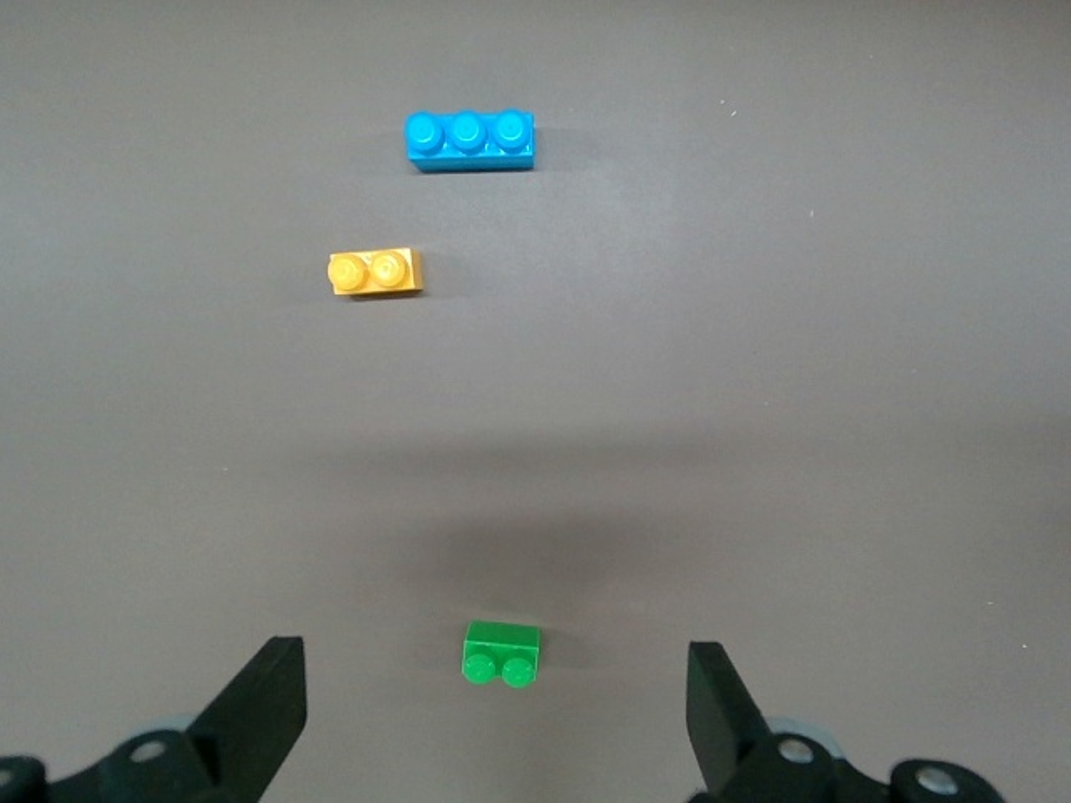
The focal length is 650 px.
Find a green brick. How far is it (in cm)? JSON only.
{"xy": [499, 651], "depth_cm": 54.1}
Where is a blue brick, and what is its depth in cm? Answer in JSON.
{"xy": [466, 141], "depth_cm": 47.2}
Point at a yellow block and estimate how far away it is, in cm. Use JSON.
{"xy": [355, 271], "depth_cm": 49.8}
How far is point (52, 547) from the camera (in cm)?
57.3
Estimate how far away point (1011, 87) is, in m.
0.508
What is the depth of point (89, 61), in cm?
50.8
